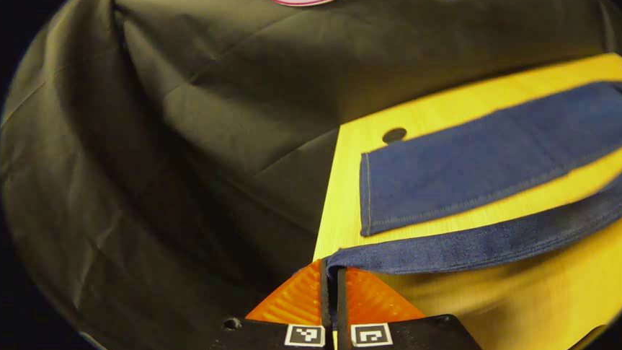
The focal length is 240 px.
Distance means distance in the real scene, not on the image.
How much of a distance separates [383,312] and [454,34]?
0.355 m

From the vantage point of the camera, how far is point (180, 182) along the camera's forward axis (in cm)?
46.0

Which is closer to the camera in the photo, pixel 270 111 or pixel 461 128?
pixel 461 128

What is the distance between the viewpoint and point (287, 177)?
453mm

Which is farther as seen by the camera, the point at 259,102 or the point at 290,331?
the point at 259,102

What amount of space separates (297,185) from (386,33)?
1.140 ft

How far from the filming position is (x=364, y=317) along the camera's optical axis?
0.073 metres

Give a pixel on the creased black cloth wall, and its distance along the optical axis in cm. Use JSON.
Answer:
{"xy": [164, 120], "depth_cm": 40.7}

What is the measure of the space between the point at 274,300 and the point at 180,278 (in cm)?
42.3

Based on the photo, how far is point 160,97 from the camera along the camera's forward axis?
1.209 feet

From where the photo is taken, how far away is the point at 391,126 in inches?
11.78

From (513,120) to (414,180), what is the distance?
5.59 inches

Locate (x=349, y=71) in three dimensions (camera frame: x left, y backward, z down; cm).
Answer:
(-5.2, -29.9, -17.1)

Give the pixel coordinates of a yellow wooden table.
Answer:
(525, 316)

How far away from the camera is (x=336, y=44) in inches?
10.61

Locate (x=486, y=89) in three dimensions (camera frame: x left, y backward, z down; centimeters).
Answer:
(-24.5, -23.6, -13.8)

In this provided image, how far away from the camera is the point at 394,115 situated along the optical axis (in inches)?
12.47

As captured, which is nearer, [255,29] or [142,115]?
[255,29]

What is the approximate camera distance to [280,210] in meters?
0.506
